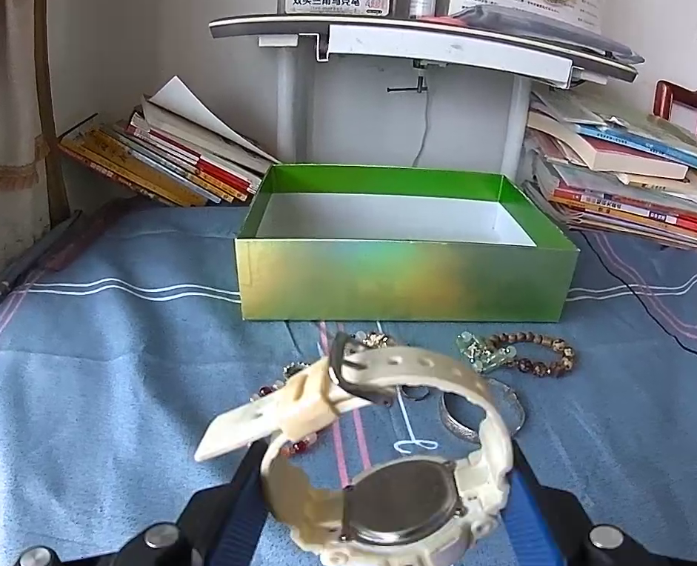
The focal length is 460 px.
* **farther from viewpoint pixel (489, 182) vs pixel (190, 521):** Pixel (489, 182).
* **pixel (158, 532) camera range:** 0.069 m.
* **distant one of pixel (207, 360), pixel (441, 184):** Pixel (441, 184).
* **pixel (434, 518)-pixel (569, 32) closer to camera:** Pixel (434, 518).
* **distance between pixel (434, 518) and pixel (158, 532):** 0.067 m.
